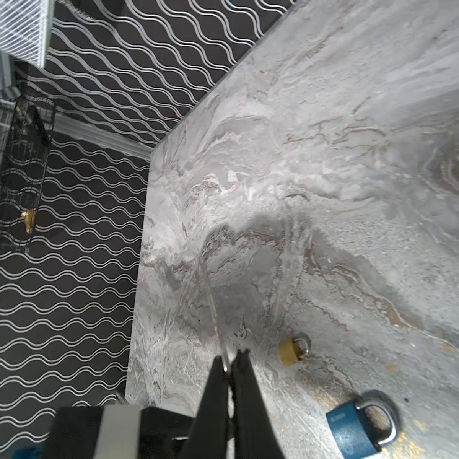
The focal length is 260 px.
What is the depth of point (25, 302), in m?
0.67
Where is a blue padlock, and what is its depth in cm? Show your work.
Pixel: (352, 427)
Opposite edges: (334, 439), (395, 415)
Span in the image = sqrt((395 - 334)**2 + (439 - 415)**2) = 66 px
Physical span ~ 5.9 cm
Depth = focal length * physical span / span in the image = 260 * 5.9 / 66 = 23.2 cm
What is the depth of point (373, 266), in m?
0.25
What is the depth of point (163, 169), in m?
0.76
